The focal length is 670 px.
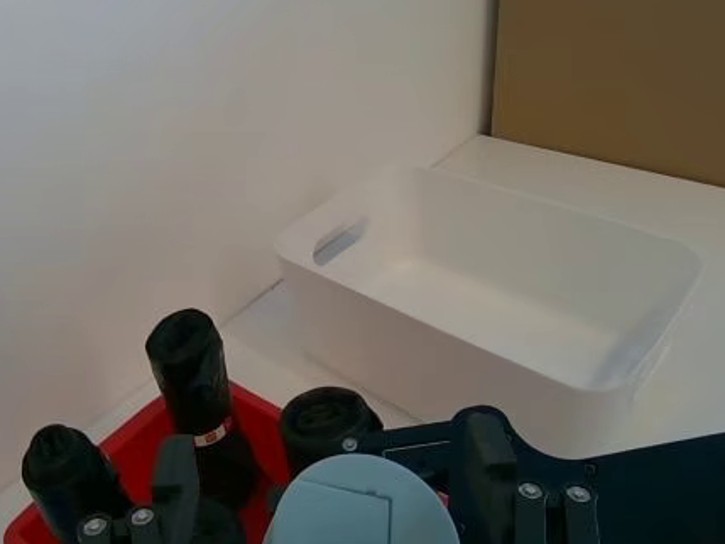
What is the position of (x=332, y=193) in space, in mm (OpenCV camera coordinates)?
(-35, -88, 738)

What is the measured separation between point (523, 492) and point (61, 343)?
43.4 cm

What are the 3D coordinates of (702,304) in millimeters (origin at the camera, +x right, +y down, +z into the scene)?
(321, 30, 662)

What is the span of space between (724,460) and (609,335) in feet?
1.409

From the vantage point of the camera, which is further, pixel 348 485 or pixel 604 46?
pixel 604 46

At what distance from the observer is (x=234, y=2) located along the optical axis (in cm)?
53.1

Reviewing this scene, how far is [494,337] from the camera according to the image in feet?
2.048

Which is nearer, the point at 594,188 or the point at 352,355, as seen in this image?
the point at 352,355

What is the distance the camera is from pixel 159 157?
521 millimetres

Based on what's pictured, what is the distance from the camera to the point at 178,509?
0.513 feet

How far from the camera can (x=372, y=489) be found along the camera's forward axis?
18.1 cm

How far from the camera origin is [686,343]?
620 mm

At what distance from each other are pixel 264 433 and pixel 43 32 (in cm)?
30.9

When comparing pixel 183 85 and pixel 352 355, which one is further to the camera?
pixel 352 355

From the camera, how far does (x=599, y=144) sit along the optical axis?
2.961ft

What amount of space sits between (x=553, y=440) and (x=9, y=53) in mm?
428

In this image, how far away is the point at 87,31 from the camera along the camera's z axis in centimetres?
43.2

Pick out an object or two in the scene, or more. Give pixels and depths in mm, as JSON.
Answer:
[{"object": "white box", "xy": [555, 397], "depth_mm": 430}]
